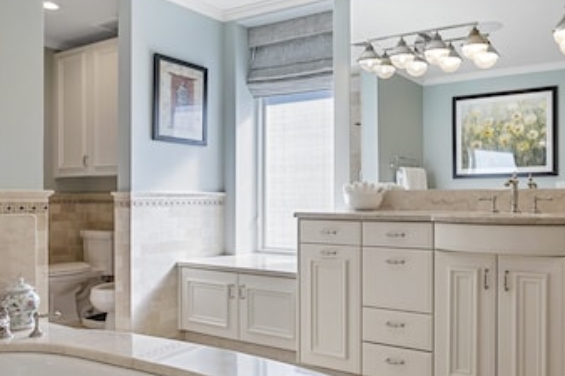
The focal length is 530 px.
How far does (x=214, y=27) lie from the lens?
394 centimetres

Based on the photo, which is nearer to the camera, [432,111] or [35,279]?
[35,279]

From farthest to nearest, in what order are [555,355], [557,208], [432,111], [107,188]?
[107,188]
[432,111]
[557,208]
[555,355]

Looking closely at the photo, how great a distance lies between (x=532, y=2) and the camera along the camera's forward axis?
2.65m

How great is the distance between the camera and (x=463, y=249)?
2.27 meters

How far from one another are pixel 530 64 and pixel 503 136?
15.4 inches

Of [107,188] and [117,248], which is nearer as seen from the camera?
[117,248]

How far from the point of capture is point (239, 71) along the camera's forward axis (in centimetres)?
395

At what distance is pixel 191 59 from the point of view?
3.76 m

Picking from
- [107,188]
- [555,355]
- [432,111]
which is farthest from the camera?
[107,188]

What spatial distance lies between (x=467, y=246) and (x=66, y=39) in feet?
12.1

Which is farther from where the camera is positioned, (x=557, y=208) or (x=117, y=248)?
(x=117, y=248)

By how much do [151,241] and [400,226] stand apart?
1710 millimetres

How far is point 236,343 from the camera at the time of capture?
10.9 feet

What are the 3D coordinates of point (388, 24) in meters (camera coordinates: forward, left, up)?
(3.13, -0.64, 0.98)

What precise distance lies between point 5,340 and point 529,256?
6.57ft

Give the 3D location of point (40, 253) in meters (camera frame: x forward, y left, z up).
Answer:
(2.35, 1.01, -0.28)

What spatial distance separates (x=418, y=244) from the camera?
2440mm

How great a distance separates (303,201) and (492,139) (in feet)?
5.00

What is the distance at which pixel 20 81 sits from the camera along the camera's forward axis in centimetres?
233

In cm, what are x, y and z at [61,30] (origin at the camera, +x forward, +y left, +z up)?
(430, 168, 121)

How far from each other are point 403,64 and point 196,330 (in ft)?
7.00

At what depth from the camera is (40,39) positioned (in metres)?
2.39
